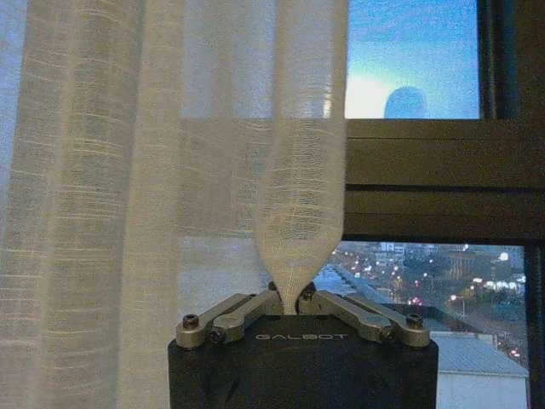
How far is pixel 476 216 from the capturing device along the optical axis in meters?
0.342

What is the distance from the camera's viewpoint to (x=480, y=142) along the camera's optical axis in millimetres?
343

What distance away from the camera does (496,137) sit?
344 mm

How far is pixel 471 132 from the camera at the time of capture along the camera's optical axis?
0.346 meters

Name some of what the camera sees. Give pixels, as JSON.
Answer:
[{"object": "sheer curtain", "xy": [301, 170]}]

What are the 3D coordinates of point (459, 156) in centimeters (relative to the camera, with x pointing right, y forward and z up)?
(19.0, 34.2, 5.4)

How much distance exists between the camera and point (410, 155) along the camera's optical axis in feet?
1.124

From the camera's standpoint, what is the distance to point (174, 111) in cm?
24.6

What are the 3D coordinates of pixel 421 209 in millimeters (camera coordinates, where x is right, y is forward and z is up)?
(151, 343, 0)

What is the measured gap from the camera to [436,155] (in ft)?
1.123

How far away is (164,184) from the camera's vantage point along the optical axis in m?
0.240
